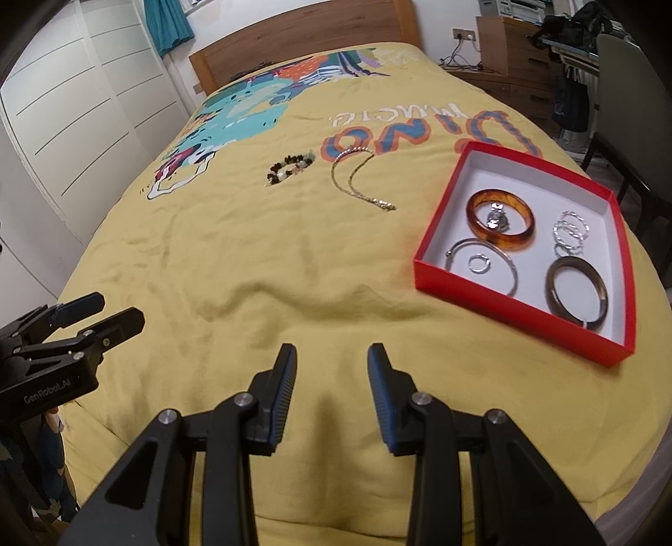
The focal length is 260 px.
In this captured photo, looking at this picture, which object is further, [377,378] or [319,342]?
[319,342]

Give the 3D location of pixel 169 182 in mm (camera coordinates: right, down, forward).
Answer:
(-423, -259, 537)

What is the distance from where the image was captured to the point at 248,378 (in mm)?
184

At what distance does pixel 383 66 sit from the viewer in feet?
2.848

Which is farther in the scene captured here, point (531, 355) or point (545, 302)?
point (545, 302)

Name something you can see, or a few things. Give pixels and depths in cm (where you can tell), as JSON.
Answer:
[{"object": "dark bangle", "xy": [559, 309]}, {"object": "red box", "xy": [435, 280], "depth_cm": 18.0}, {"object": "thin silver bangle", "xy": [510, 263]}, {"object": "dark beaded bracelet", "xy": [290, 167]}, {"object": "gold chain", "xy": [381, 204]}, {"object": "amber bangle", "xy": [479, 221]}]

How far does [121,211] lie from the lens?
23.38 inches

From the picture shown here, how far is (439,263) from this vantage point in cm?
20.9

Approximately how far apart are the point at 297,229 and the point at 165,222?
0.294m

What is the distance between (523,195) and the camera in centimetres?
22.4

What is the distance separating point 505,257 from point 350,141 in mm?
299

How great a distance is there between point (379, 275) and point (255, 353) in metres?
0.122

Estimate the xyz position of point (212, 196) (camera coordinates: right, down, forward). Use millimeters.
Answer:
(-202, -146, 386)

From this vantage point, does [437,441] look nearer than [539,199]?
Yes

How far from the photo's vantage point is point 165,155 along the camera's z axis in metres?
0.801

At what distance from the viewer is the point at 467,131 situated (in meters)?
0.320

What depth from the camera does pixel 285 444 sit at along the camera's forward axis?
0.489 feet

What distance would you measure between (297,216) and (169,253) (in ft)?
0.698
